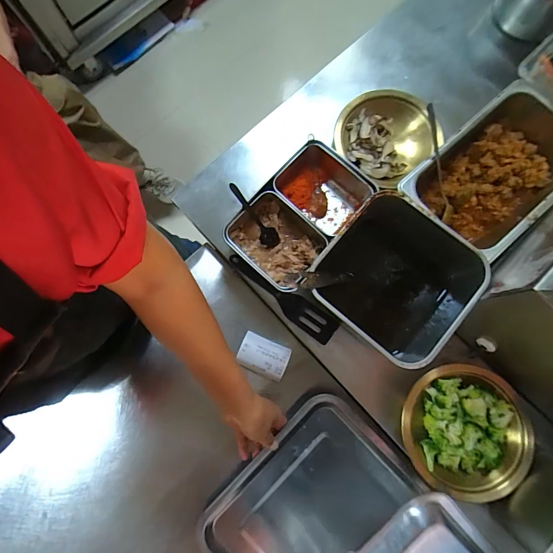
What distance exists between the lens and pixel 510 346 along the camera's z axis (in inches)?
20.96

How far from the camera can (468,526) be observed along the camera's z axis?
0.367m

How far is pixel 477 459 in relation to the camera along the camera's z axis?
47.8cm

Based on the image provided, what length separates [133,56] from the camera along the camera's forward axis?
1510 millimetres

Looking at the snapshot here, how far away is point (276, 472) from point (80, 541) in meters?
0.311

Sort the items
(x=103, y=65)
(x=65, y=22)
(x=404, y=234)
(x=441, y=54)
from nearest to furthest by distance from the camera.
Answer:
(x=404, y=234)
(x=441, y=54)
(x=65, y=22)
(x=103, y=65)

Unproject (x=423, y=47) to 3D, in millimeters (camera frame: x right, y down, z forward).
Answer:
(272, -426, 632)

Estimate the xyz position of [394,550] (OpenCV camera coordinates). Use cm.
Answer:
(9.9, 23.3, 30.3)

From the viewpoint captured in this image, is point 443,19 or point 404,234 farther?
point 443,19

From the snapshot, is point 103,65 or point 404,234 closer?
point 404,234

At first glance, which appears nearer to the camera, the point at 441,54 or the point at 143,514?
the point at 143,514

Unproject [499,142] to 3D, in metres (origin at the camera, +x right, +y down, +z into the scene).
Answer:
(0.343, -0.208, 0.535)

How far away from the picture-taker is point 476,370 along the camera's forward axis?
1.666ft

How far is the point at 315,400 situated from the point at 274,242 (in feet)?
0.824

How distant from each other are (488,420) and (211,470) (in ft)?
1.386

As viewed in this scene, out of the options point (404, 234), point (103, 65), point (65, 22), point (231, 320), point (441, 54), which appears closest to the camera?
point (404, 234)

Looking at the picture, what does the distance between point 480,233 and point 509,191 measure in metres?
0.072

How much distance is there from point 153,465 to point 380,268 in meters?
0.483

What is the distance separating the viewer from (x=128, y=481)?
53.2 cm

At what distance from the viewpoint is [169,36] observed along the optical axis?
154.5cm

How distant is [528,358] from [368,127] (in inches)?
16.94

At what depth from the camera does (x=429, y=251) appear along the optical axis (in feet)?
1.732

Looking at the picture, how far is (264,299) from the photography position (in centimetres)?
55.8
